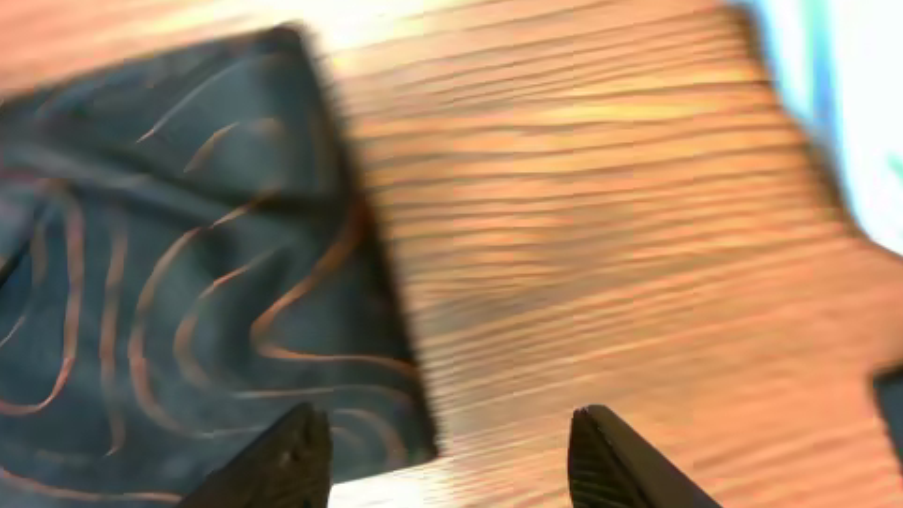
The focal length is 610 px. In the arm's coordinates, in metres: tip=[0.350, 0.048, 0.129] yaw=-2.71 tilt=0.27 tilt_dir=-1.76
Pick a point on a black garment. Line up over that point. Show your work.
Black garment: pixel (122, 282)
Going straight down, the gripper lands at: (392, 231)
Gap right in the image ≈ -0.089 m
Gap up in the image ≈ -0.010 m
Image right, in the arm's axes = (cos(yaw), sin(yaw)) = (cos(-2.71), sin(-2.71)) = (-0.908, -0.418)
Image up, in the arm's axes = (-sin(yaw), cos(yaw)) = (0.418, -0.908)
Move = gap right × image right + gap up × image up = -0.089 × (-0.908, -0.418) + (-0.010) × (0.418, -0.908) = (0.077, 0.046) m
Goal = tip + move = (0.350, 0.048) + (0.077, 0.046) = (0.427, 0.094) m
Distance to move = √(0.077² + 0.046²) = 0.090 m
Already lined up (within 0.02 m)? 0.090 ≥ 0.02, so no
